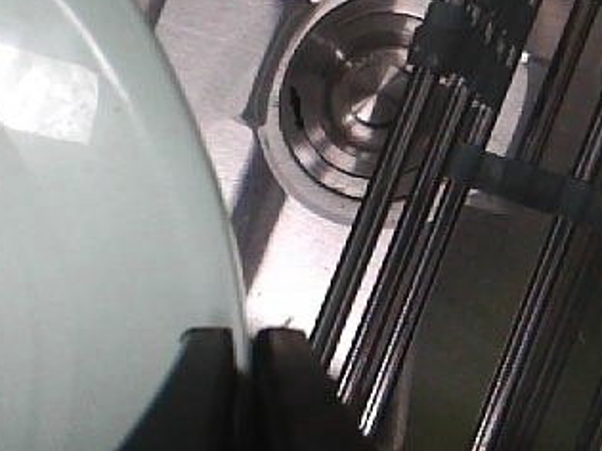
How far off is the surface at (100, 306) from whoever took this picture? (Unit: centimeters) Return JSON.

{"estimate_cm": 13.6}

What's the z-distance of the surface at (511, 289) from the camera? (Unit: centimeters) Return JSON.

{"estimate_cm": 43.0}

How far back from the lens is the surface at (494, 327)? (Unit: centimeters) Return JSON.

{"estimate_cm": 43.2}

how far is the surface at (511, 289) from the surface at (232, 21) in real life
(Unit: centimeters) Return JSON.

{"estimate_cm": 21.3}

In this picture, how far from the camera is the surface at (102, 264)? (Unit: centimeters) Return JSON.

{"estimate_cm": 13.5}

